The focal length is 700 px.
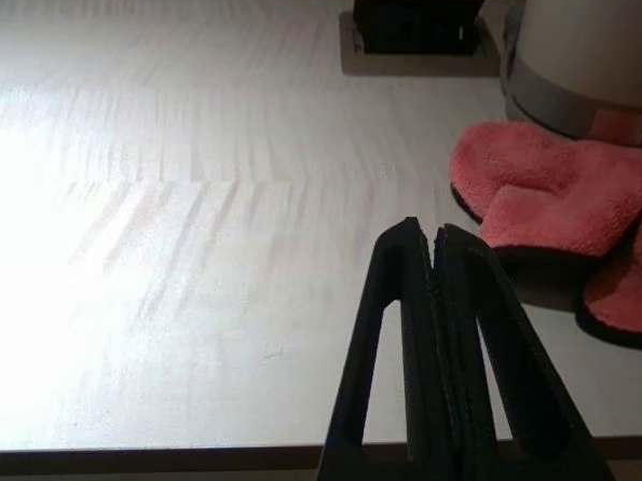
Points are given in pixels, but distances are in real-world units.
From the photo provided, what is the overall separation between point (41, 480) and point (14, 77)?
14.09 inches

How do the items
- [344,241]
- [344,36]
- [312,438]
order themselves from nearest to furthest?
[312,438] → [344,241] → [344,36]

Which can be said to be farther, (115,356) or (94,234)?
(94,234)

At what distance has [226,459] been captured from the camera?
0.308m

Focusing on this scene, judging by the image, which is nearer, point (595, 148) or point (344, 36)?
point (595, 148)

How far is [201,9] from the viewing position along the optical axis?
665 mm

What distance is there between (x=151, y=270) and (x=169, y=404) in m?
0.095

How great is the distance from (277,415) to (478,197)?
186 millimetres

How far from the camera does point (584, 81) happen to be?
0.436m

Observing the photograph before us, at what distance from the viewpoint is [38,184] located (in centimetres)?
45.4

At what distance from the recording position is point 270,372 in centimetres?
33.5

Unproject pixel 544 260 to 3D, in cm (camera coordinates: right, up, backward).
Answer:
(11.6, -1.0, -35.3)

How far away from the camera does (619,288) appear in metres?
0.352

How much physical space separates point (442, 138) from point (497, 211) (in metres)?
0.128

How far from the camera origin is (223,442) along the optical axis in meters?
0.305

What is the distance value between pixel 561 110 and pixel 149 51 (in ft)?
1.119

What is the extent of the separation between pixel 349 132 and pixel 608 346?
24.2 centimetres

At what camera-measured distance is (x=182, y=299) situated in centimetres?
37.4

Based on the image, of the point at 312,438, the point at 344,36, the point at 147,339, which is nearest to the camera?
the point at 312,438

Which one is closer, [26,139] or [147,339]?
[147,339]

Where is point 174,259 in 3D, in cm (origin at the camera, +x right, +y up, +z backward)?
(-8.2, -1.1, -39.8)

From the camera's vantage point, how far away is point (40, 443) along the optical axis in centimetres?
30.7

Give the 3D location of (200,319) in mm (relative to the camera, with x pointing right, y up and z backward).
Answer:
(-62, -41, -362)
